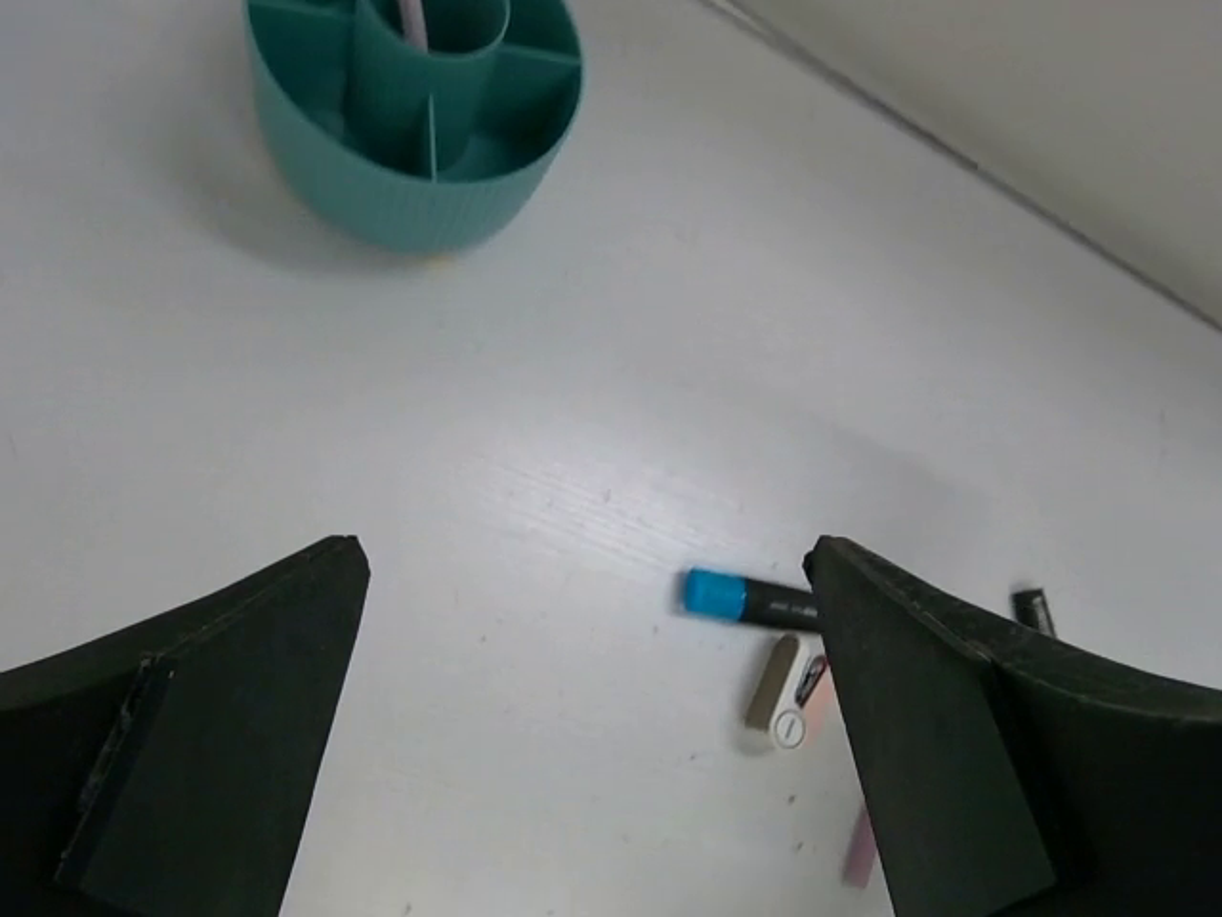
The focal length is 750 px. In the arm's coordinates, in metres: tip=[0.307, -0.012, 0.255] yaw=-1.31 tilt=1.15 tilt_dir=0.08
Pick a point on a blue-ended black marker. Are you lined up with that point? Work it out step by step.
Blue-ended black marker: at (728, 597)
Spot straight below the gripper: (417, 607)
Gap right in the picture ≈ 0.170 m
Gap up in the picture ≈ 0.008 m
Picture right, in the arm's axes = (cos(yaw), sin(yaw)) = (cos(-1.31), sin(-1.31)) = (0.258, -0.966)
Picture up, in the arm's axes = (-sin(yaw), cos(yaw)) = (0.966, 0.258)
Move = gap right × picture right + gap up × picture up = 0.170 × (0.258, -0.966) + 0.008 × (0.966, 0.258) = (0.052, -0.162) m
New position = tip + move = (0.307, -0.012) + (0.052, -0.162) = (0.359, -0.174) m
Distance to move = √(0.052² + (-0.162)²) = 0.170 m
Lined up (within 0.02 m)? 0.170 ≥ 0.02, so no
